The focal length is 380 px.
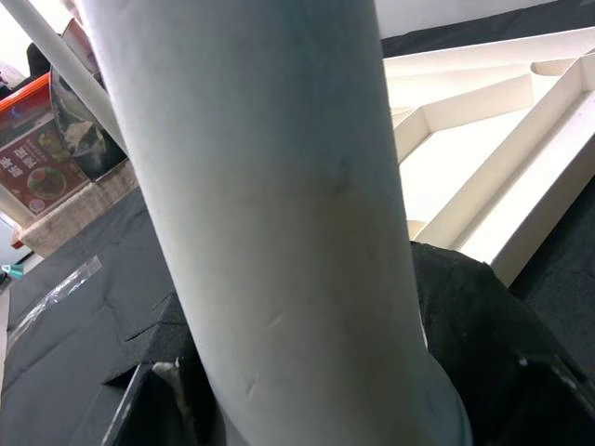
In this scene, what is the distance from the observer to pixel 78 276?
601 millimetres

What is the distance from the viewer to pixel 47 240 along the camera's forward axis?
1.037 m

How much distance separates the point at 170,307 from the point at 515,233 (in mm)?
224

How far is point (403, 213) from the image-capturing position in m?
0.063

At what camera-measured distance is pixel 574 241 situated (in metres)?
0.240

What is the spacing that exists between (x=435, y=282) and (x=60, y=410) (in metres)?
0.438

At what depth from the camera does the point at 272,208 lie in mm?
52

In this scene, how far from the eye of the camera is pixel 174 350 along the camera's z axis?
6.3 centimetres

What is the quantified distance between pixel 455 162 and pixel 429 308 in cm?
29.4

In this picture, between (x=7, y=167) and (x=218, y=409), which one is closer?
(x=218, y=409)

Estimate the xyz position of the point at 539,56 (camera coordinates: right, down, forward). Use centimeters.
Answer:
(24.0, -16.8, 37.7)

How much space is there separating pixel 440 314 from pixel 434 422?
1.9 cm

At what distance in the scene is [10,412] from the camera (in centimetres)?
41.6

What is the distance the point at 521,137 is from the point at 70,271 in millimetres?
681

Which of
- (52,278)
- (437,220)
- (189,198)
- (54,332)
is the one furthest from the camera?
(52,278)

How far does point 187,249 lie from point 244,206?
0.042ft

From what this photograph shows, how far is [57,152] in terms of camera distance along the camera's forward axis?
1049 mm

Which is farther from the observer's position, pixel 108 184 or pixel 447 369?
pixel 108 184

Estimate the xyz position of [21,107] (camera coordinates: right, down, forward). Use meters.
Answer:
(-0.743, -0.308, 0.992)

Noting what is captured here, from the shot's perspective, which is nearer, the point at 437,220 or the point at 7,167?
the point at 437,220

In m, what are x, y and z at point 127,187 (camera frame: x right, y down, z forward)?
(-0.521, -0.108, 1.124)

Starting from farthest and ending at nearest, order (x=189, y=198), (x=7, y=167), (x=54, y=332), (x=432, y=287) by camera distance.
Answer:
(x=7, y=167) → (x=54, y=332) → (x=432, y=287) → (x=189, y=198)

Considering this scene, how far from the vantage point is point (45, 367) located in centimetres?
44.8
